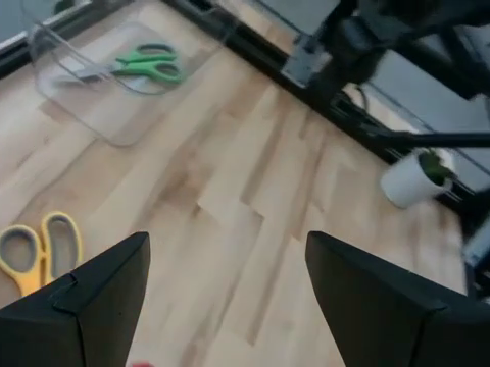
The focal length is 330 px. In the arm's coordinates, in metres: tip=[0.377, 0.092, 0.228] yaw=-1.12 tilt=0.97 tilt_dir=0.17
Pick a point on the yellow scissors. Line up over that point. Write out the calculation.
Yellow scissors: at (60, 233)
Where the gripper would land: (111, 339)
Gap right in the picture ≈ -0.063 m
Gap up in the picture ≈ 0.093 m
Picture right, in the arm's axes = (cos(yaw), sin(yaw)) = (cos(-1.12), sin(-1.12)) = (0.436, -0.900)
Picture up, in the arm's axes = (-sin(yaw), cos(yaw)) = (0.900, 0.436)
Move = gap right × picture right + gap up × picture up = -0.063 × (0.436, -0.900) + 0.093 × (0.900, 0.436) = (0.056, 0.097) m
Target = tip + move = (0.377, 0.092) + (0.056, 0.097) = (0.433, 0.189) m
Length of the move = √(0.056² + 0.097²) = 0.112 m
Lined up before the move (within 0.02 m)? 0.112 ≥ 0.02, so no
